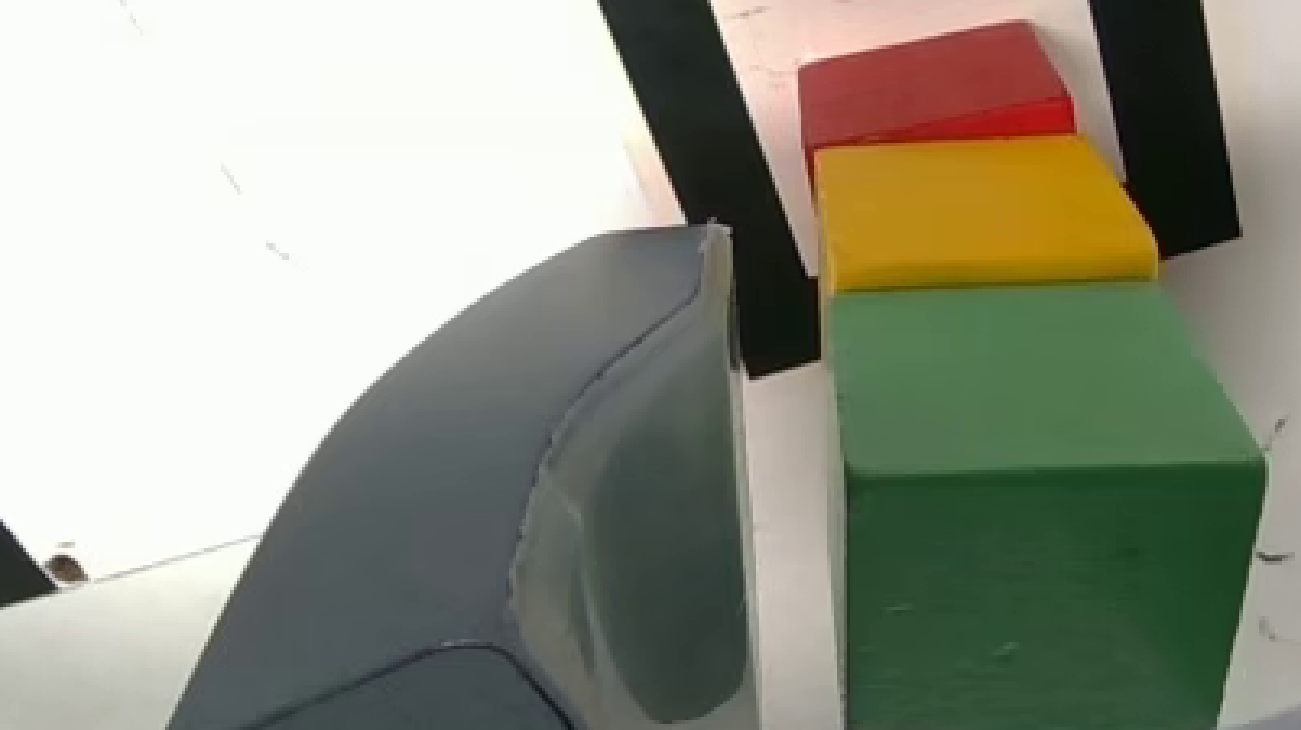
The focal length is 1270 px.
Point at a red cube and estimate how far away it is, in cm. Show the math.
Pixel: (978, 82)
Edges: (798, 116), (1054, 74)
Size in the image = √((1054 - 798)² + (116 - 74)²) = 259 px
True size ≈ 4.0 cm
Distance from the camera = focal length · true size / size in the image = 1270 · 4.0 / 259 = 19.6 cm
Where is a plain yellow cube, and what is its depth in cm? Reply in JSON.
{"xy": [913, 212], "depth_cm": 16.5}
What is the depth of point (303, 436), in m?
0.266
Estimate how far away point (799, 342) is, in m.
0.251
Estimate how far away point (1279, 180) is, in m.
0.231
